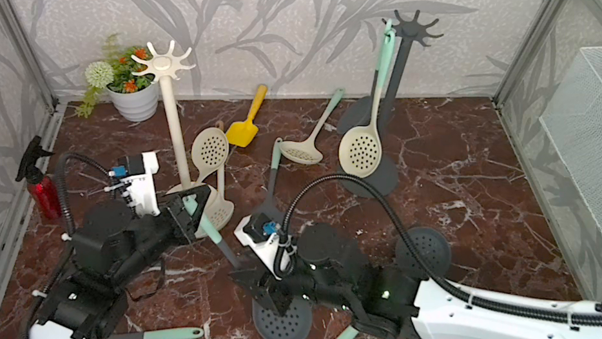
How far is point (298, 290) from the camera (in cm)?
64.4
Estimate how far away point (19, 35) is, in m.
1.076
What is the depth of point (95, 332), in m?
0.545
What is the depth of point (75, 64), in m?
1.185
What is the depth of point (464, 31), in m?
1.124
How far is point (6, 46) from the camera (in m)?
1.083
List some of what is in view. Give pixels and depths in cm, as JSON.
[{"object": "yellow toy shovel", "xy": [240, 133], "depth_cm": 114.9}, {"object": "small cream skimmer green handle", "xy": [306, 151], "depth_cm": 111.4}, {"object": "potted artificial plant", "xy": [131, 96], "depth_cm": 109.1}]
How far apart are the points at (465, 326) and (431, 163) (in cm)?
64.6
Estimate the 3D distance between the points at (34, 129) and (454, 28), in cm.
106.8
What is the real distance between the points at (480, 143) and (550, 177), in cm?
16.3
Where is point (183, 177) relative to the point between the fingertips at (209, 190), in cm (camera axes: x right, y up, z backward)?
-6.8, 0.7, -18.1
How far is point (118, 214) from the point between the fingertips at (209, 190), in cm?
19.4
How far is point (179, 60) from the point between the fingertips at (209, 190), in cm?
20.6
